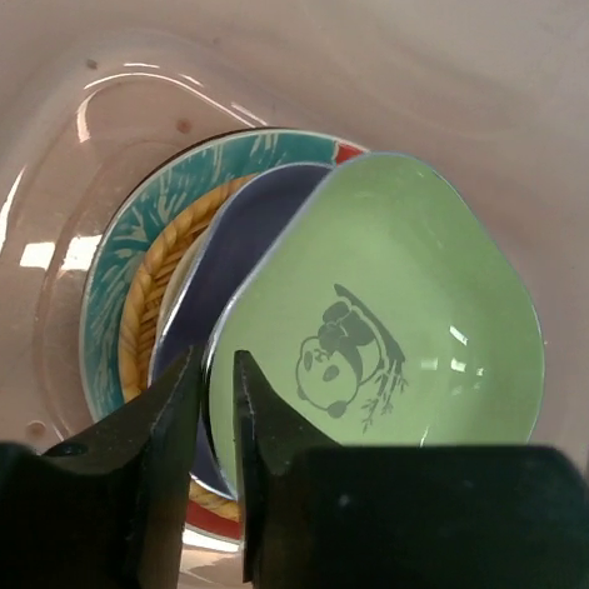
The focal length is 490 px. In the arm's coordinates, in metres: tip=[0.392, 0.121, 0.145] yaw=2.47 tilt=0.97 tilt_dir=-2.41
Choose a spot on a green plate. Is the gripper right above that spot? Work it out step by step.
Green plate: at (387, 325)
Going straight down, the gripper lands at: (206, 359)
Gap right in the picture: about 0.078 m
Gap up in the picture: about 0.012 m
Picture right, in the arm's axes = (cos(yaw), sin(yaw)) = (cos(2.47), sin(2.47)) = (-0.783, 0.622)
Picture up, in the arm's axes = (-sin(yaw), cos(yaw)) = (-0.622, -0.783)
Move = gap right * picture right + gap up * picture up = 0.078 * (-0.783, 0.622) + 0.012 * (-0.622, -0.783) = (-0.069, 0.039) m
New position = tip + move = (0.392, 0.121) + (-0.069, 0.039) = (0.323, 0.160) m
Distance to move = sqrt((-0.069)^2 + 0.039^2) = 0.079 m
Lined up (within 0.02 m)? 0.079 >= 0.02, so no
